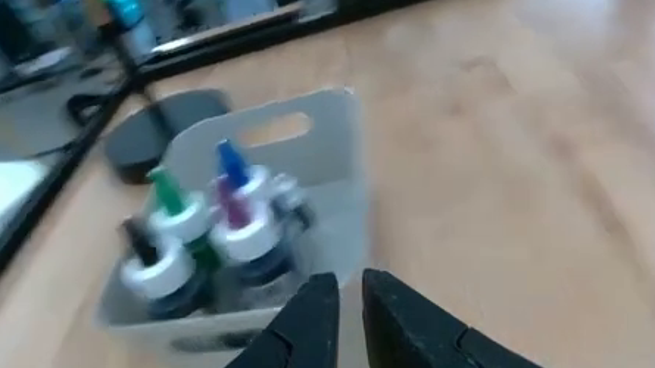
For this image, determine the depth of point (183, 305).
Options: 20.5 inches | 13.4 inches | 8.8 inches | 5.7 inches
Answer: 8.8 inches
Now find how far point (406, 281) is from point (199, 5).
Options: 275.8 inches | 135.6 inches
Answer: 135.6 inches
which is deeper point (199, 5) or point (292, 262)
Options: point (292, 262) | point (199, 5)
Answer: point (199, 5)
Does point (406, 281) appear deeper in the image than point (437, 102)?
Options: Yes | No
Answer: No
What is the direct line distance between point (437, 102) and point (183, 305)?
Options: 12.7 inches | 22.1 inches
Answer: 12.7 inches
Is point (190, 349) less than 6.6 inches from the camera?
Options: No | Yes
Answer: No
